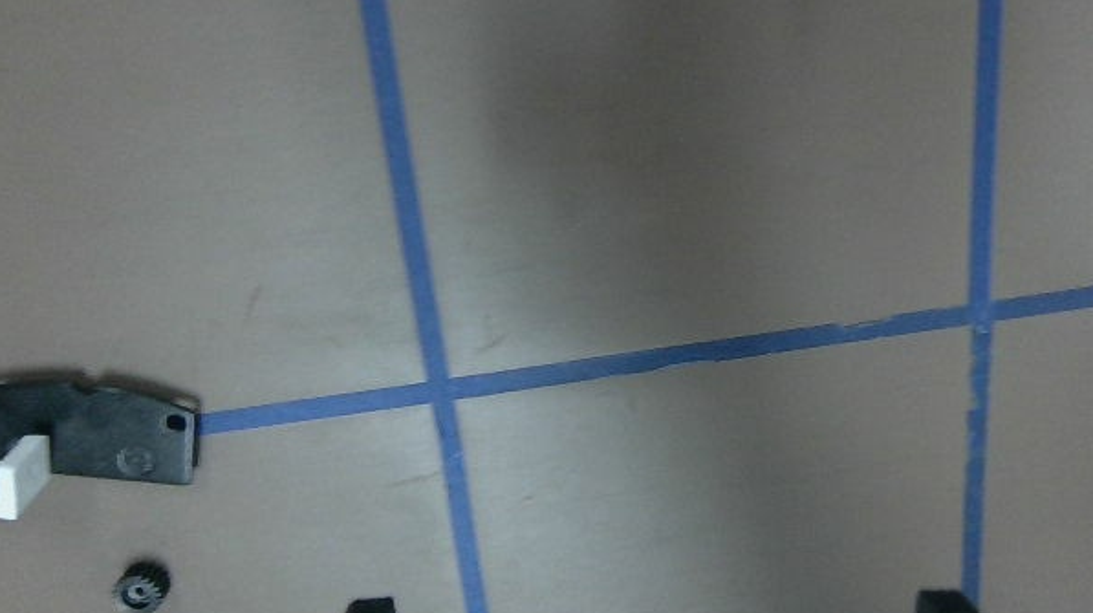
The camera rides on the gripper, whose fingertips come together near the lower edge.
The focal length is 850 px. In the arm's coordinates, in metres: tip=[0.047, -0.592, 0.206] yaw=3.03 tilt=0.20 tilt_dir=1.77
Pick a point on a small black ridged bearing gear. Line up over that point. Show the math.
Small black ridged bearing gear: pixel (143, 588)
Spot straight below the gripper: (582, 297)
Offset right in the picture ≈ -0.199 m
Offset up in the picture ≈ -0.128 m
Picture right, in the arm's axes = (cos(yaw), sin(yaw)) = (cos(3.03), sin(3.03)) = (-0.994, 0.111)
Picture up, in the arm's axes = (-sin(yaw), cos(yaw)) = (-0.111, -0.994)
Move = offset right × picture right + offset up × picture up = -0.199 × (-0.994, 0.111) + (-0.128) × (-0.111, -0.994) = (0.212, 0.105) m
Goal = tip + move = (0.047, -0.592) + (0.212, 0.105) = (0.259, -0.487) m
Length of the move = √(0.212² + 0.105²) = 0.237 m
Lined up to begin with (within 0.02 m)? 0.237 ≥ 0.02, so no
